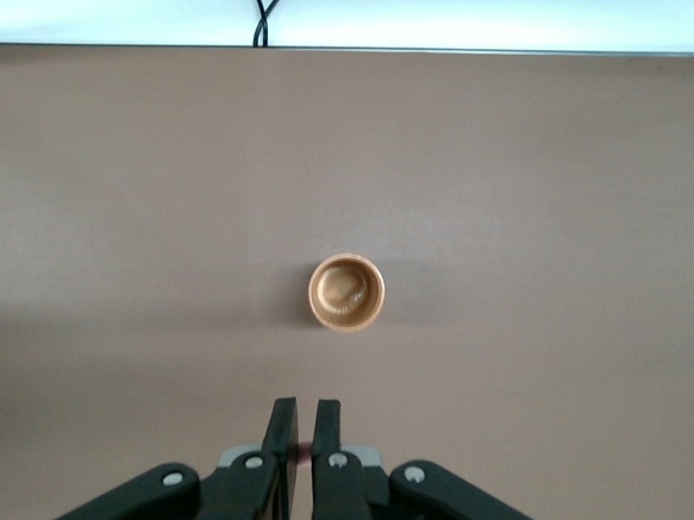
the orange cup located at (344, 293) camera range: 59.9 centimetres
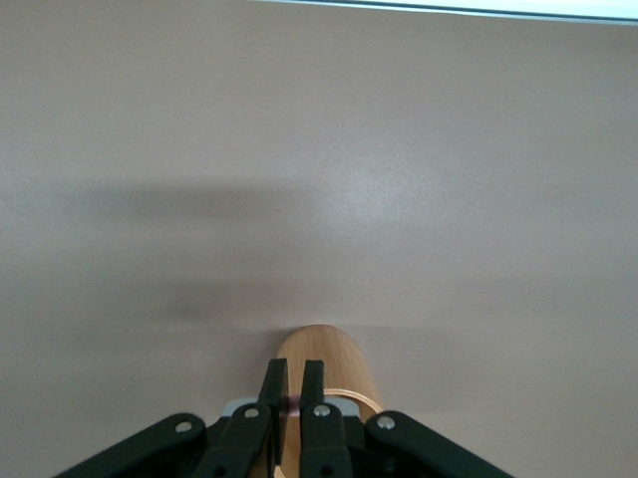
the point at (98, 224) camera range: 32.9 centimetres
